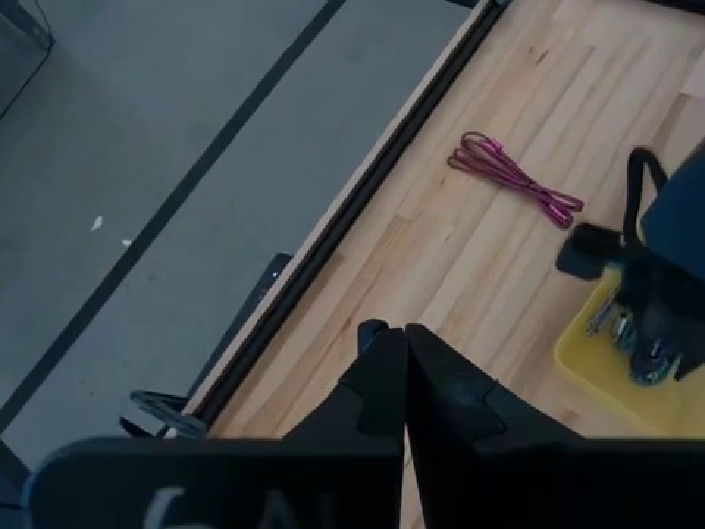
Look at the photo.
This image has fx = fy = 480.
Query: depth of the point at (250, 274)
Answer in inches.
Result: About 61 inches
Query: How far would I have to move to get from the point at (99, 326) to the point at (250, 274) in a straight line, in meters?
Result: About 0.56 meters
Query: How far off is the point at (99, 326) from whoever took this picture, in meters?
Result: About 1.62 meters
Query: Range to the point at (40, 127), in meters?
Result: About 2.04 meters
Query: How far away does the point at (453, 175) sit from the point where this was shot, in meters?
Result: About 0.58 meters
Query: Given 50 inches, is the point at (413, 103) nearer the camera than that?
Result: Yes
